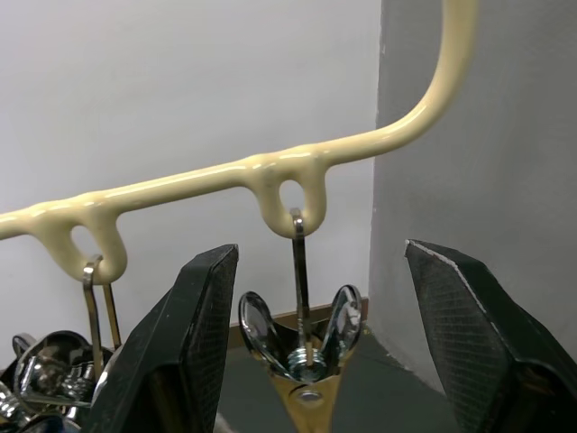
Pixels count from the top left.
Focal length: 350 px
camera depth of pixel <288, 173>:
10.4 cm
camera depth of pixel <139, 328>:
6.8 cm
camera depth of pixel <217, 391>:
8.0 cm
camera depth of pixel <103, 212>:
10.5 cm
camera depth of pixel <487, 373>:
6.6 cm
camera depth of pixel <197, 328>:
6.7 cm
